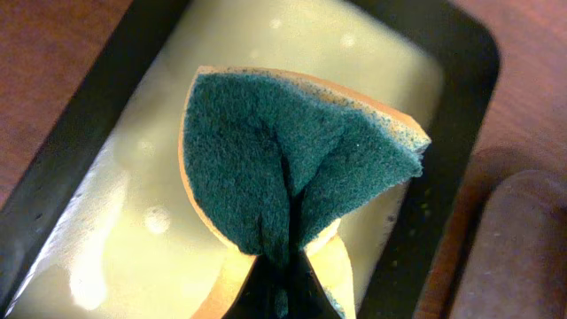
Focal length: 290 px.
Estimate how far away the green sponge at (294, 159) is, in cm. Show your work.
True span ≈ 5.3 cm
Edge pixels: (237, 73), (334, 219)
Span in pixels = sqrt((334 - 237)^2 + (219 - 73)^2) = 175 px
Depth = focal length * true span / span in pixels = 290 * 5.3 / 175 = 8.8 cm
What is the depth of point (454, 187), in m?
0.16
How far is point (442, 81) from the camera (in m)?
0.20
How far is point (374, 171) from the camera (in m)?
0.09
